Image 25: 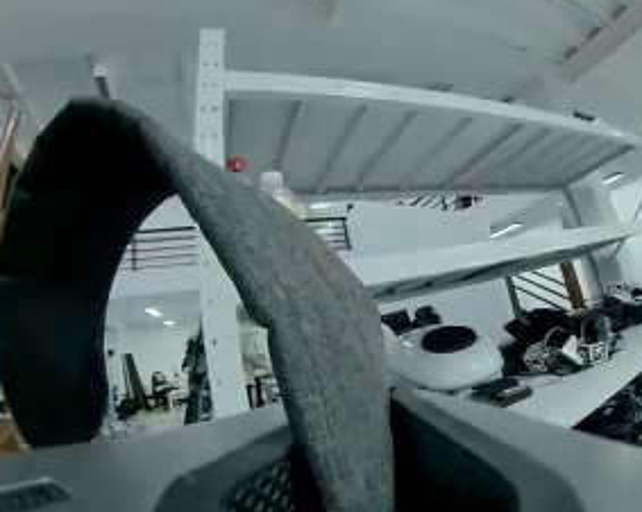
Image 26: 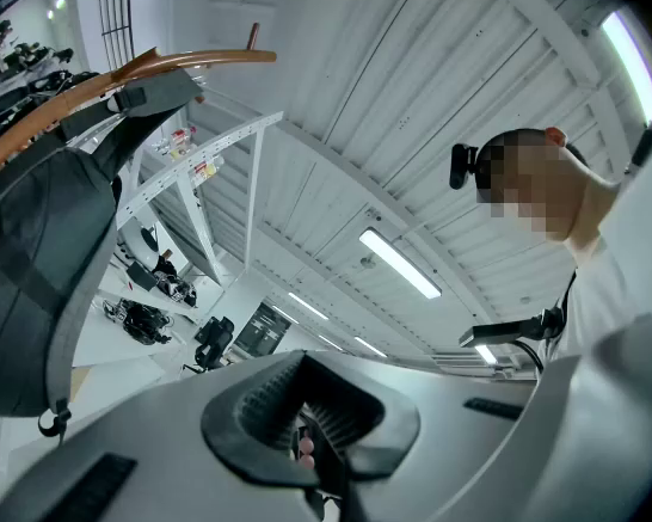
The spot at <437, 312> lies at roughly 2.85 m from the camera.
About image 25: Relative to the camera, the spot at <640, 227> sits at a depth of 0.92 m.
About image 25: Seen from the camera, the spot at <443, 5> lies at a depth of 1.52 m.
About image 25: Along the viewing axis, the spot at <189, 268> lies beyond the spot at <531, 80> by 4.21 m.
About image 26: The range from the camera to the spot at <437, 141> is 1.18 m.
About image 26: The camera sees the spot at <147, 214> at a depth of 2.63 m.
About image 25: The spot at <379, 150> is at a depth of 1.03 m.
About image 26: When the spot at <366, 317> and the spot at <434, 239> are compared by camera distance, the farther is the spot at <366, 317>.
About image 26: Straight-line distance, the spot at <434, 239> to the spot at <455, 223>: 0.28 m.
